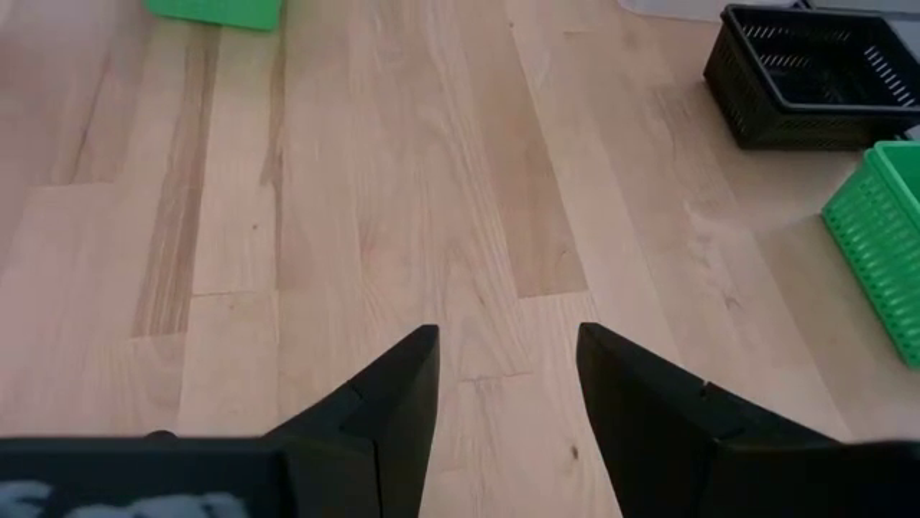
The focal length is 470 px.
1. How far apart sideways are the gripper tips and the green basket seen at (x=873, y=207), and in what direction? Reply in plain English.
The left-right offset of the green basket seen at (x=873, y=207) with respect to the end effector is 26.4 centimeters to the right.
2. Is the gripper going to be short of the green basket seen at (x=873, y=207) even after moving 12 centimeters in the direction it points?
Yep
